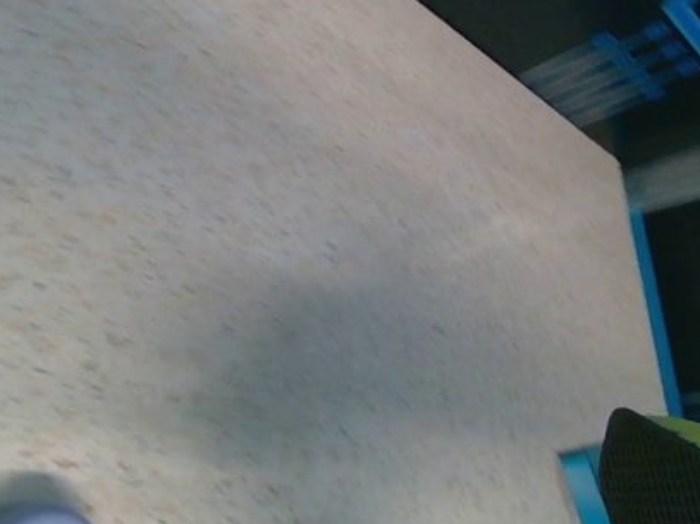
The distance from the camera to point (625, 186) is 86cm.
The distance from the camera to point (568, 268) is 65cm.
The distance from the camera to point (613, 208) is 78cm.
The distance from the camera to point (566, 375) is 59cm.
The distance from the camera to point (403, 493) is 40cm.
